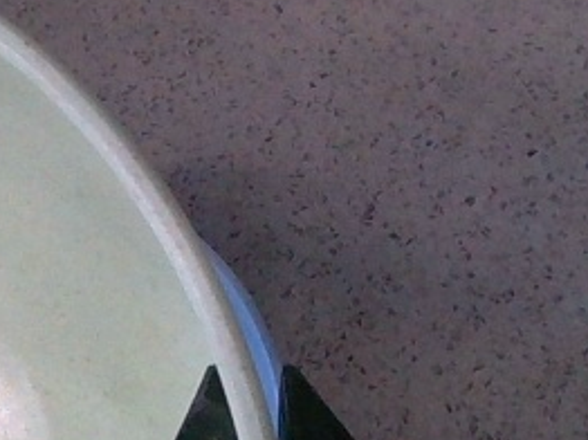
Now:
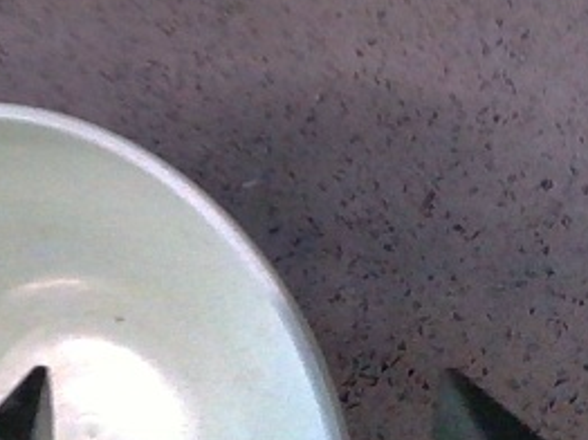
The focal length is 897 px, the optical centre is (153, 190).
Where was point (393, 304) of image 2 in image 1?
[336, 300]
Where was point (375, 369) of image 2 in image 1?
[319, 355]
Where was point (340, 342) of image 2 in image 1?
[291, 331]
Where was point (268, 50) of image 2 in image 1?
[232, 79]
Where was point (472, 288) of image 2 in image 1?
[404, 287]
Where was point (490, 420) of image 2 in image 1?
on the gripper
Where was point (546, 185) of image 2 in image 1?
[469, 201]
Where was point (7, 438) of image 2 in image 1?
on the gripper
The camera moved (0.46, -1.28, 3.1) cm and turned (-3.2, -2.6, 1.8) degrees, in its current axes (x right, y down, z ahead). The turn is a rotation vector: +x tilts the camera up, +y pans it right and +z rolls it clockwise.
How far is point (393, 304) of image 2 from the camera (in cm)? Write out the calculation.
Same point in image 1: (336, 300)
Lens distortion: small
With the camera's turn undone = (336, 300) rotated by (3.2, 2.6, -1.8) degrees = (380, 244)
Shift in y = 244 - 304 = -60 px
Pixels from centre = 244 - 190 = 54 px
Depth = (focal length · move down - pixels from centre · move ahead) / shift = (897 · (-1.28) - 54 · 3.1) / (-60) = (-1148.16 - 167.4) / (-60) = -1315.56 / (-60) = 21.9 cm
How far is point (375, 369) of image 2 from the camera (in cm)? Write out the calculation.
Same point in image 1: (319, 355)
Lens distortion: small
With the camera's turn undone = (319, 355) rotated by (3.2, 2.6, -1.8) degrees = (364, 299)
Shift in y = 299 - 369 = -70 px
Pixels from centre = 299 - 190 = 109 px
Depth = (focal length · move down - pixels from centre · move ahead) / shift = (897 · (-1.28) - 109 · 3.1) / (-70) = (-1148.16 - 337.9) / (-70) = -1486.06 / (-70) = 21.2 cm
